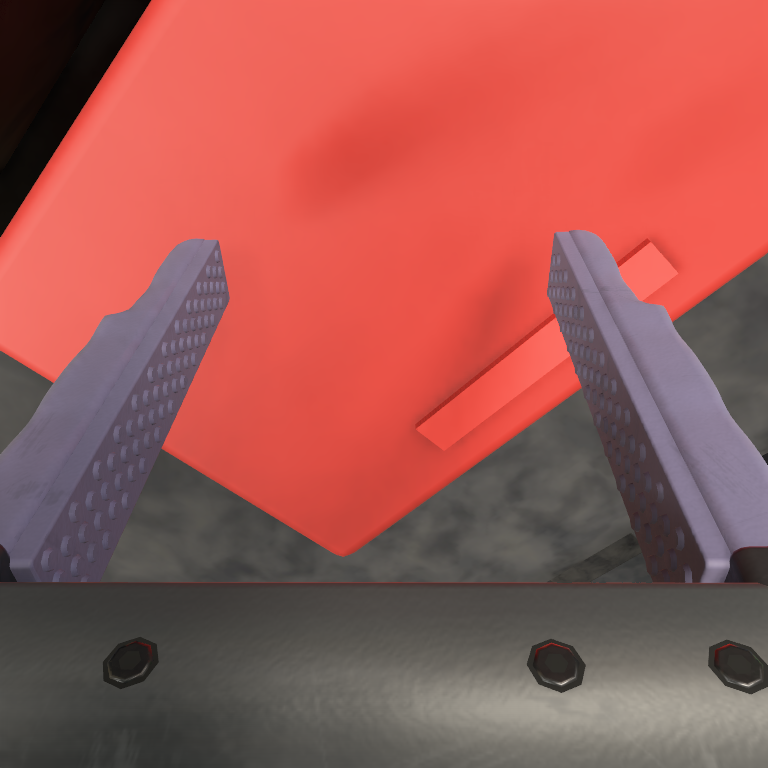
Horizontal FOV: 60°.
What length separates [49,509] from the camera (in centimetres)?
8.9

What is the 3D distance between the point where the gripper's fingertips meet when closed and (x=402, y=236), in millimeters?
39

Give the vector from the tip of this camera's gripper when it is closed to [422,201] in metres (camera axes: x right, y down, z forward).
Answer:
(0.011, -0.024, 0.029)

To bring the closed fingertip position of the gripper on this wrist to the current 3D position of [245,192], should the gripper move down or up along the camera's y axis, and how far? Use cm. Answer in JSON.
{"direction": "up", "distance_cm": 2.7}

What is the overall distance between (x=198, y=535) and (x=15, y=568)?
409 millimetres

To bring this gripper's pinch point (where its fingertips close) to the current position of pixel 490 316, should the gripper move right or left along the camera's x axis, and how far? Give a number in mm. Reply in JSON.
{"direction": "right", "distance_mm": 35}

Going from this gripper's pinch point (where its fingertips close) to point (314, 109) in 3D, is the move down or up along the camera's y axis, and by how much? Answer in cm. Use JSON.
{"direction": "up", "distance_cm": 4.5}

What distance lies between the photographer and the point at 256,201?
0.642 feet

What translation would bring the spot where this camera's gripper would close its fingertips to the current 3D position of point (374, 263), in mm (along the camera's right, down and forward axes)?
(-3, -8, 41)

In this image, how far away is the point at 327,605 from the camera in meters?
0.062

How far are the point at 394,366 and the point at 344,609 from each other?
0.170 meters

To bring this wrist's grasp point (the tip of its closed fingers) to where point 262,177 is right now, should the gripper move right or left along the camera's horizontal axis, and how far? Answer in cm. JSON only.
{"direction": "left", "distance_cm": 3.6}

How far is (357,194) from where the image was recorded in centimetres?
19.4

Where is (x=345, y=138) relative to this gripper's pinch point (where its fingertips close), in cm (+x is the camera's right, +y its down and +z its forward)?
(-1.1, -3.9, 1.9)

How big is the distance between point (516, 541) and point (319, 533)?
0.235 m

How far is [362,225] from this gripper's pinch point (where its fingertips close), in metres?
0.039

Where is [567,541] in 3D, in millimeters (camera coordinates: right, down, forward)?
(131, 112, 472)

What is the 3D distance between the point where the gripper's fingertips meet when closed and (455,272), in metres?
0.048

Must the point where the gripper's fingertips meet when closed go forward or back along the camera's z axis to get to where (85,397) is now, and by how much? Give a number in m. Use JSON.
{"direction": "back", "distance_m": 0.058}

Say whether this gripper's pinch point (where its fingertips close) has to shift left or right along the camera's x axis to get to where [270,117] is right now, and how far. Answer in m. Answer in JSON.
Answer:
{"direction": "left", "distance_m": 0.032}
